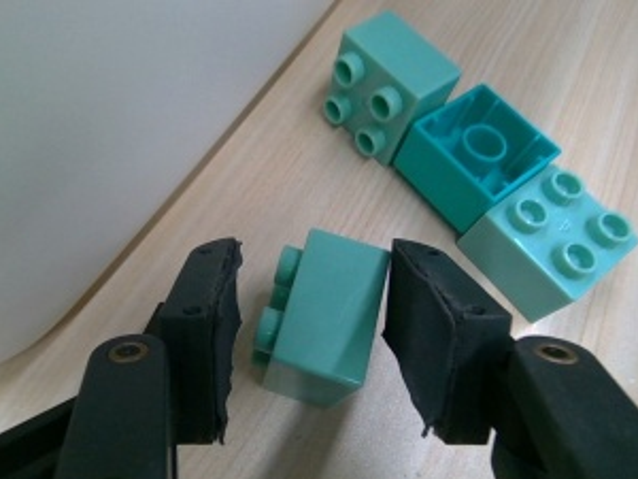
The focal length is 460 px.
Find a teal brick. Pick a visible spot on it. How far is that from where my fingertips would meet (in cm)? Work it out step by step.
Where the fingertips would meet: at (315, 286), depth ≈ 11.4 cm
Teal brick: at (547, 241), depth ≈ 12.3 cm
Forward = object depth - fingertip depth = 12.3 - 11.4 = 0.9 cm
Right of the fingertips ≈ 6.3 cm
Down from the fingertips ≈ -1.1 cm
Straight-line distance = √(forward² + right² + down²) = √(0.9² + 6.3² + (-1.1)²) = 6.5 cm
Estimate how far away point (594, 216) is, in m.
0.126
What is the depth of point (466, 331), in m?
0.069
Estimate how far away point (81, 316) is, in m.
0.122
